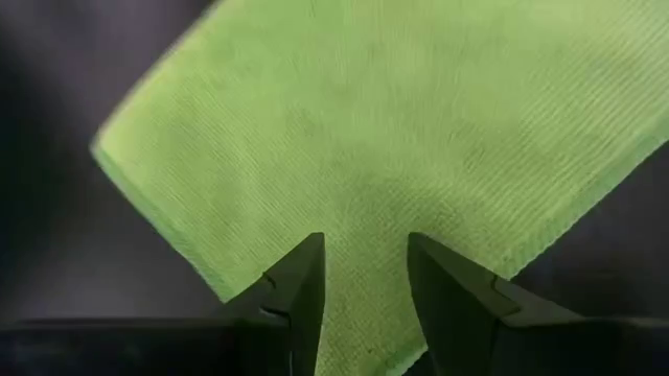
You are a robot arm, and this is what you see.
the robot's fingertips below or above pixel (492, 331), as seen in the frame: above
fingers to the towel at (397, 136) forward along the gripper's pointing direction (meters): 0.041
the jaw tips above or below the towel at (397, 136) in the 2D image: below
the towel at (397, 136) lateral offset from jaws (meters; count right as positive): 0.015
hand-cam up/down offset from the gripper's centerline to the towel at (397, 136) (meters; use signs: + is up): 0.028
